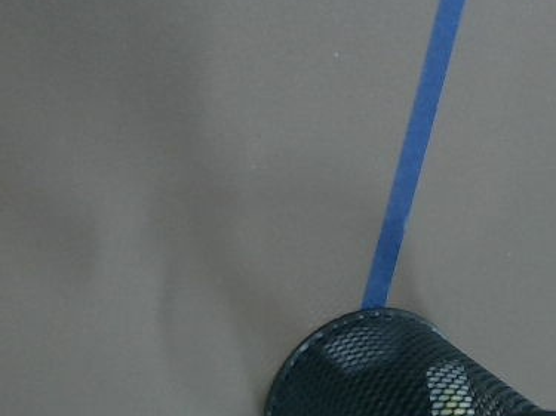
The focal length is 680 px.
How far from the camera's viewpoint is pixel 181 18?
21.8cm

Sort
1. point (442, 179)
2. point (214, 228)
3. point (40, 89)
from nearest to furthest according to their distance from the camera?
point (40, 89), point (214, 228), point (442, 179)

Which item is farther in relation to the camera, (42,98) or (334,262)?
(334,262)

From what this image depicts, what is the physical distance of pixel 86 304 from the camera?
0.746 ft

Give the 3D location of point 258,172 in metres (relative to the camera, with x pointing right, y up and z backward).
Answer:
(-0.006, 0.012, -0.234)

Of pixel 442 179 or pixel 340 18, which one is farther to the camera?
pixel 442 179

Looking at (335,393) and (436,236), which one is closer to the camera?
(335,393)

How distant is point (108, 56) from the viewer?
215mm

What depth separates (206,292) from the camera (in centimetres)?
23.8

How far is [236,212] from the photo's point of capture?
23.5 cm

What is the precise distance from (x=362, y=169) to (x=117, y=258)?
8.8 cm

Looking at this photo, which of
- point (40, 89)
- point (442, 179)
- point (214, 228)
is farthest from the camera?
point (442, 179)

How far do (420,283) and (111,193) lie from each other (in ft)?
0.387

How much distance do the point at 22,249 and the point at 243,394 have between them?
3.54 inches

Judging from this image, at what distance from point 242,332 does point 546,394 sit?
0.466 feet

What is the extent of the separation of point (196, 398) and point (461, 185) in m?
0.125

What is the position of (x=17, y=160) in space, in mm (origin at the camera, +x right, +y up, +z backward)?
(-77, 14, -213)

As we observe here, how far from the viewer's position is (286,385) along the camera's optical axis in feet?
0.801

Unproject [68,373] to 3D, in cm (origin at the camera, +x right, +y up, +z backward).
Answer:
(-6.7, -5.4, -23.0)

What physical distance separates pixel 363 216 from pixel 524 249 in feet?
0.242

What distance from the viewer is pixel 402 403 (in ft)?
0.669

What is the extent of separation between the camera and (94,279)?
226 mm

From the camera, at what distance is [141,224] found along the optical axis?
227 millimetres
